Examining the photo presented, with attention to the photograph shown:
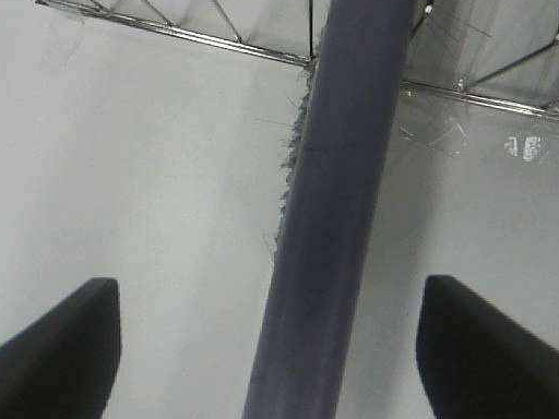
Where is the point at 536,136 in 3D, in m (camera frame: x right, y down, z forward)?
(0.119, -0.034, 0.255)

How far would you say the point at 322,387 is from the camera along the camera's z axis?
15.7cm

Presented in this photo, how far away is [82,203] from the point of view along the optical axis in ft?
0.934

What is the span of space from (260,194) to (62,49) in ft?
0.415

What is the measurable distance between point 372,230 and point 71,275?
158mm

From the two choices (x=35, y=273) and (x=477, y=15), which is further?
(x=35, y=273)

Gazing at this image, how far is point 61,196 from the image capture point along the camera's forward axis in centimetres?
28.6

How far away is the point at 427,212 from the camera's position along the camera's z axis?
264 mm

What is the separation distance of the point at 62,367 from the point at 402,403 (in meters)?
0.220

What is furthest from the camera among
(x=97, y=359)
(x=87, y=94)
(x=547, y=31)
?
(x=87, y=94)

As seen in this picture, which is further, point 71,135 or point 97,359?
point 71,135

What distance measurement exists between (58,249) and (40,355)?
220mm

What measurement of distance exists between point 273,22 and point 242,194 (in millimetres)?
87

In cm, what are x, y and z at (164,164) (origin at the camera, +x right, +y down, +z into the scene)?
(-5.9, -2.3, 27.7)

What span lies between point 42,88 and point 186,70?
77 millimetres

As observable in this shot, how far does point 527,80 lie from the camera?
252 mm

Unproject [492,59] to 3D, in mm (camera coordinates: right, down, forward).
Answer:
(99, -70, 253)

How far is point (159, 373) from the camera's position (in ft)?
0.952

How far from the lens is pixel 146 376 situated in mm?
291

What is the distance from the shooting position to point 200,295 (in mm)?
283

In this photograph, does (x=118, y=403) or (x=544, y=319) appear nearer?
(x=544, y=319)

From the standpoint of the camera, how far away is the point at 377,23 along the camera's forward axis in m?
0.163

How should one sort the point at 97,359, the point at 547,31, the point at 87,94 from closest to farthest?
the point at 97,359
the point at 547,31
the point at 87,94
